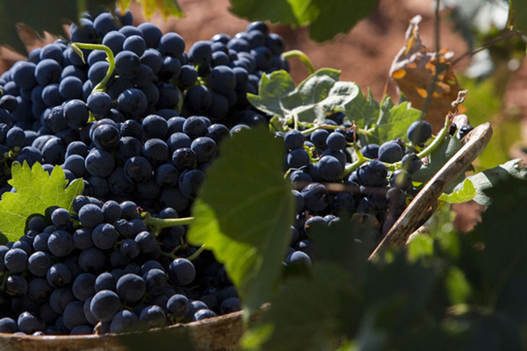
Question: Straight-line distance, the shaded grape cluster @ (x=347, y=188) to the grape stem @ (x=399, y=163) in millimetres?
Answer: roughly 33 millimeters

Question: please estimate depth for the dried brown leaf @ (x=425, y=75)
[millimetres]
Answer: roughly 566 millimeters

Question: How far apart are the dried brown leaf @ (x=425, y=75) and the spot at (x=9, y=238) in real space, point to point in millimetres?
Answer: roughly 285 millimeters

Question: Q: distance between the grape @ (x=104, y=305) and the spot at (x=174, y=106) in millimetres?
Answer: roughly 139 millimeters

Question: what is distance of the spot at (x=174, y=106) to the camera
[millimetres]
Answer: roughly 484 millimeters

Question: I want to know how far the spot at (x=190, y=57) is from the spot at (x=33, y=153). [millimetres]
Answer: roughly 112 millimeters

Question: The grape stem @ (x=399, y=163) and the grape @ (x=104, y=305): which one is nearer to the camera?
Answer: the grape

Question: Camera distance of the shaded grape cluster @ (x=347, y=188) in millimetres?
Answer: roughly 444 millimeters

